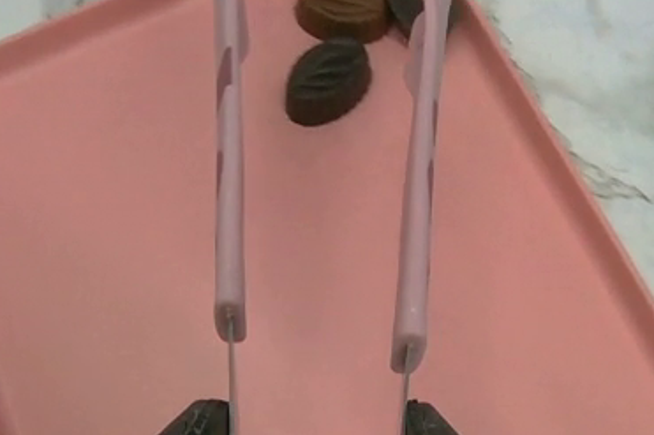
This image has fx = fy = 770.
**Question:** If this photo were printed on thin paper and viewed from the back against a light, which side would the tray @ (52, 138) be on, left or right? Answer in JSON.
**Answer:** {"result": "right"}

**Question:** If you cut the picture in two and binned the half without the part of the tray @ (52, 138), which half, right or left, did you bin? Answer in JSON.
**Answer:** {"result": "right"}

